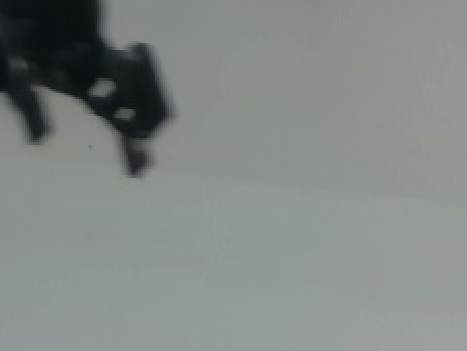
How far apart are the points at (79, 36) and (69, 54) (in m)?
0.026
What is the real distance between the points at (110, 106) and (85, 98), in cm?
1.7
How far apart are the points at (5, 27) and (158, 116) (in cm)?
11.7
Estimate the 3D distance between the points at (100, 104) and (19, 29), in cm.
7.7
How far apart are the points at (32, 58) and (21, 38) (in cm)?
4.4
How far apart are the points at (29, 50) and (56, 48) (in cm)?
1.8
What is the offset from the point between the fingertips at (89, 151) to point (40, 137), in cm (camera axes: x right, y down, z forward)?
-3.6, -1.2, 2.3
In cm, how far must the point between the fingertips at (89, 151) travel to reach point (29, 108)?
5.4
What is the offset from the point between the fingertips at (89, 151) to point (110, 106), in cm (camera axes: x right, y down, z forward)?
1.2, -2.6, -7.0
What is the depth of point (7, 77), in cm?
90.3
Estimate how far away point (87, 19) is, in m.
0.797
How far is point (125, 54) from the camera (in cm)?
80.4
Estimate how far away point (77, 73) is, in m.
0.829
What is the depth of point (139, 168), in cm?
86.3
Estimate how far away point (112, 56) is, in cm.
80.7
